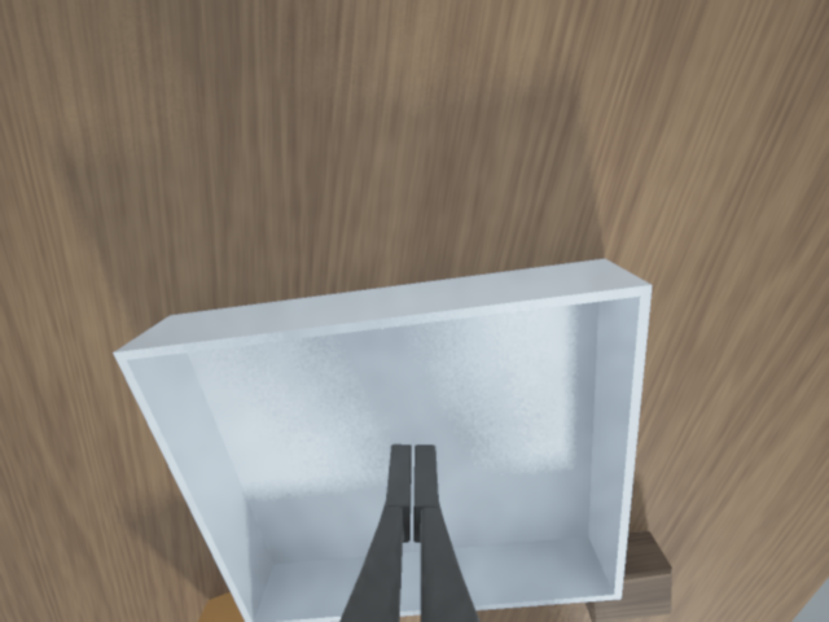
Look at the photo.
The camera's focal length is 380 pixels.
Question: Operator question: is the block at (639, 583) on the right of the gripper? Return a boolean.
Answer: True

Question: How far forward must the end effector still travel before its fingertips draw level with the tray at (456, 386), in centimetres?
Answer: 1.3 centimetres

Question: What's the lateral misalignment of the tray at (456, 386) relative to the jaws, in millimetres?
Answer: 17 millimetres to the right

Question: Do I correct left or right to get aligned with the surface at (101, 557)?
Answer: Left

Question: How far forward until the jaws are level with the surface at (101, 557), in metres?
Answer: 0.015 metres

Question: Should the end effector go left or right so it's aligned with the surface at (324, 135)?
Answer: Left

